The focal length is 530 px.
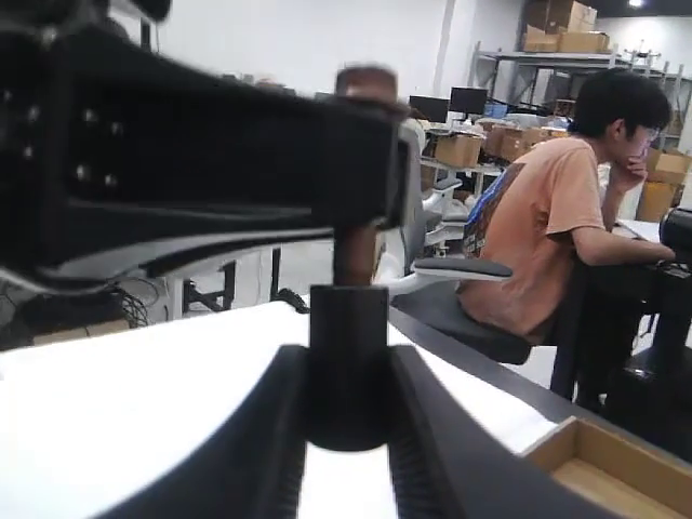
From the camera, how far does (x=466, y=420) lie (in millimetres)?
84

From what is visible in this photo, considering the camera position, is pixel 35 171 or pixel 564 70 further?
pixel 564 70

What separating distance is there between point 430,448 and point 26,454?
1.682 ft

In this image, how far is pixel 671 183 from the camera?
4.79m

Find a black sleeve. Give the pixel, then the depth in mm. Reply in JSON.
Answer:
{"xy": [346, 325], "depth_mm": 112}

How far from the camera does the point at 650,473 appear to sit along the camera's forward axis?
19.29 inches

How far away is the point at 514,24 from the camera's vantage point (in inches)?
235.29

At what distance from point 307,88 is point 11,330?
333.4 cm

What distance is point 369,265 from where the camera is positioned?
118 mm

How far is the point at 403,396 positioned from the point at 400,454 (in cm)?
1.3

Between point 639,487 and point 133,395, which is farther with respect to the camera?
point 133,395

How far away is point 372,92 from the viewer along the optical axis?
0.392 feet

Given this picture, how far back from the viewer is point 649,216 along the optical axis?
4.91m

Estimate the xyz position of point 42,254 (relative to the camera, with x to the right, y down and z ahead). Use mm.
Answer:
(-62, 4, 109)

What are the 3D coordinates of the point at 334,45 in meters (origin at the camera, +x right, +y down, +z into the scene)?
(-0.105, -1.687, 4.704)

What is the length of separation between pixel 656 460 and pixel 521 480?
52.6cm

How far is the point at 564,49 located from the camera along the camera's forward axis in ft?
18.23

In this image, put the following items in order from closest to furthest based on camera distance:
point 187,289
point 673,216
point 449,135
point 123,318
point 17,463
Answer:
1. point 17,463
2. point 673,216
3. point 123,318
4. point 187,289
5. point 449,135
